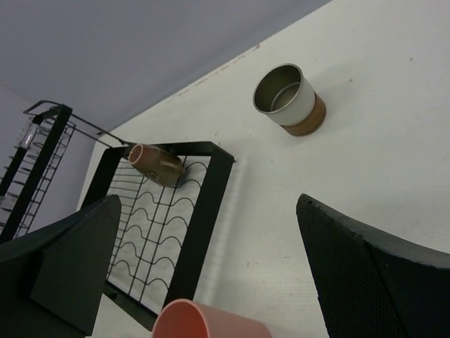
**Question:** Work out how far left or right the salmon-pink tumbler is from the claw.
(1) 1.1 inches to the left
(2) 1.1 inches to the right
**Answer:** 1

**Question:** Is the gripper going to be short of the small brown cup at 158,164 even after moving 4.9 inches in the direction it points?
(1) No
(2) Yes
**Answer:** 2

